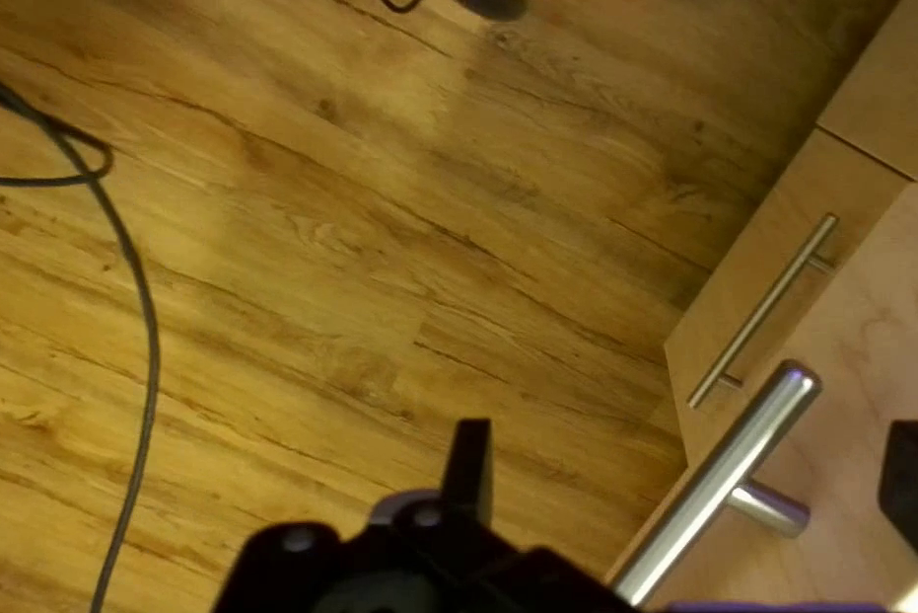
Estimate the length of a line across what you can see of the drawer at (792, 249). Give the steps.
Physical span ≈ 29.9 cm
Edges: (677, 408), (862, 154)
Span in pixels = √((862 - 677)² + (408 - 154)²) = 314 px
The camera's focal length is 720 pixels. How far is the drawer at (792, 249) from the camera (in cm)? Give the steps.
Distance = focal length · physical span / span in pixels = 720 · 29.9 / 314 = 68.6 cm
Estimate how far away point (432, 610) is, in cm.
11.5
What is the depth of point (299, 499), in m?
1.164
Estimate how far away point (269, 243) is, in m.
0.980
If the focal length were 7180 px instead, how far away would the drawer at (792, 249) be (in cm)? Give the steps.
Distance = focal length · physical span / span in pixels = 7180 · 29.9 / 314 = 683.7 cm
